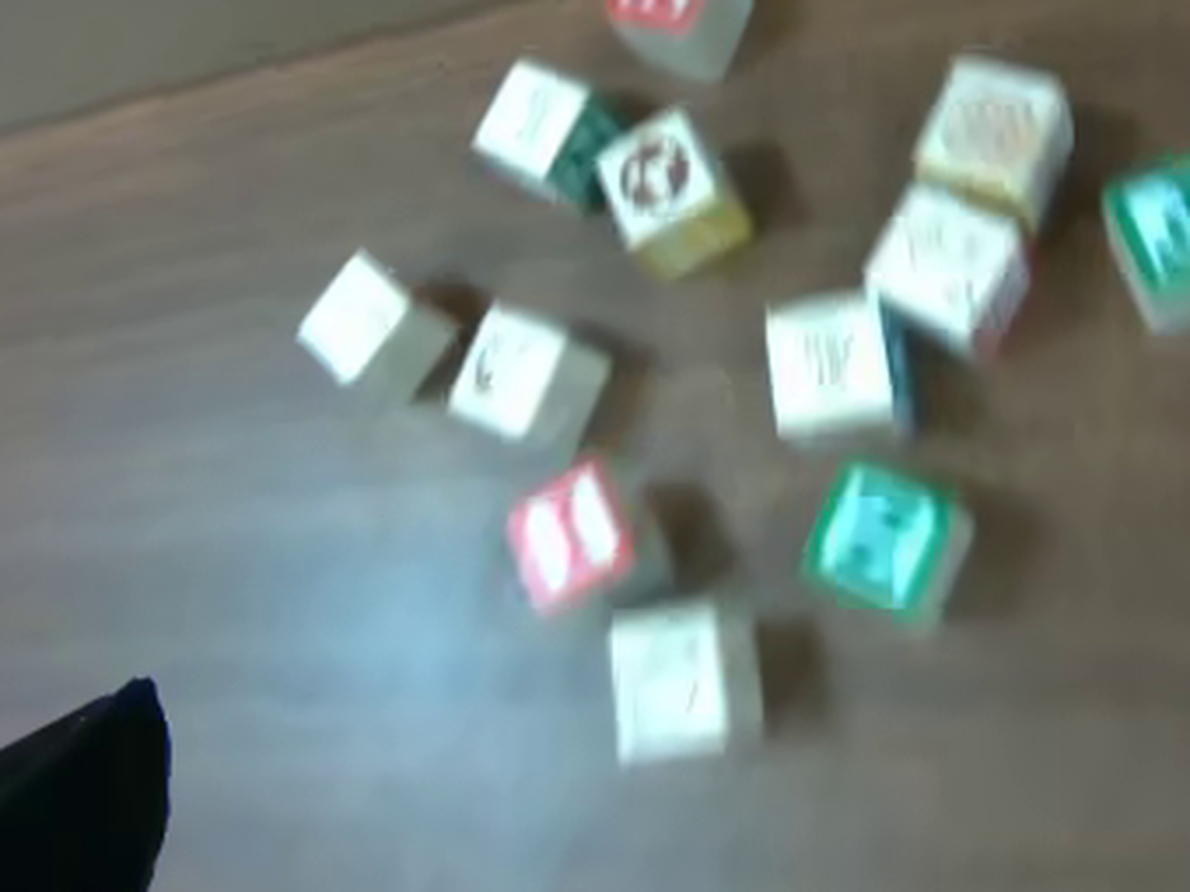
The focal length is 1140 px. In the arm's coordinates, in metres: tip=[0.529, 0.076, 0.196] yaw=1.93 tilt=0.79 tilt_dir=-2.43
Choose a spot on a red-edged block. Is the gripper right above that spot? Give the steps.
Red-edged block: pixel (579, 529)
Spot straight below the gripper: (989, 713)
Error right in the picture: about -0.099 m
Error up in the picture: about 0.045 m
Picture right, in the arm's axes = (cos(yaw), sin(yaw)) = (cos(1.93), sin(1.93)) = (-0.352, 0.936)
Picture up, in the arm's axes = (-sin(yaw), cos(yaw)) = (-0.936, -0.352)
Move = error right * picture right + error up * picture up = -0.099 * (-0.352, 0.936) + 0.045 * (-0.936, -0.352) = (-0.007, -0.109) m
New position = tip + move = (0.529, 0.076) + (-0.007, -0.109) = (0.522, -0.033) m
Distance to move = sqrt((-0.007)^2 + (-0.109)^2) = 0.109 m
Lined up (within 0.02 m)? 0.109 >= 0.02, so no
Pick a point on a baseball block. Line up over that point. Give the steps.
Baseball block: pixel (673, 201)
Spot straight below the gripper: (989, 713)
Error right in the picture: about -0.074 m
Error up in the picture: about 0.133 m
Picture right, in the arm's axes = (cos(yaw), sin(yaw)) = (cos(1.93), sin(1.93)) = (-0.352, 0.936)
Picture up, in the arm's axes = (-sin(yaw), cos(yaw)) = (-0.936, -0.352)
Move = error right * picture right + error up * picture up = -0.074 * (-0.352, 0.936) + 0.133 * (-0.936, -0.352) = (-0.098, -0.116) m
New position = tip + move = (0.529, 0.076) + (-0.098, -0.116) = (0.431, -0.040) m
Distance to move = sqrt((-0.098)^2 + (-0.116)^2) = 0.152 m
Lined up before moving (within 0.02 m)? 0.152 >= 0.02, so no
